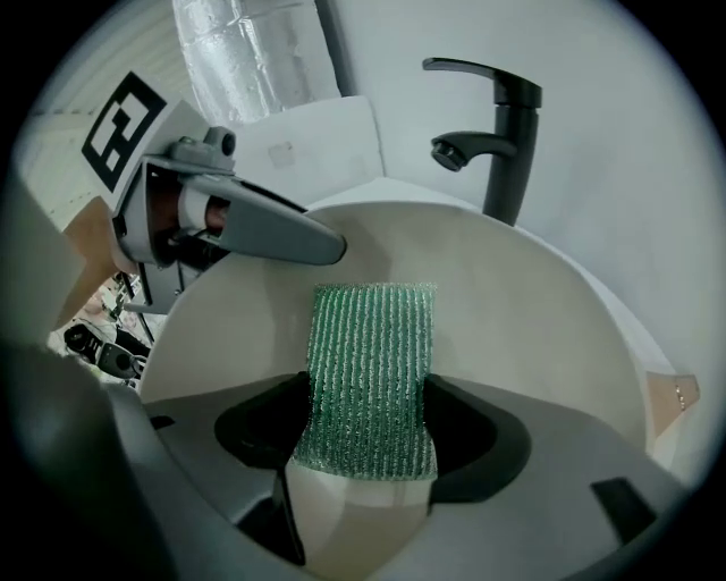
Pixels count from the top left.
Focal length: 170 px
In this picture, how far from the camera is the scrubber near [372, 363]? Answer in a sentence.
It's about 8.7 centimetres away.
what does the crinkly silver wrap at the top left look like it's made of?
It looks like shiny metallic foil.
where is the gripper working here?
It's over a white wash basin set against a pale wall.
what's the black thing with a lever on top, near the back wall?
It's a single-lever faucet.
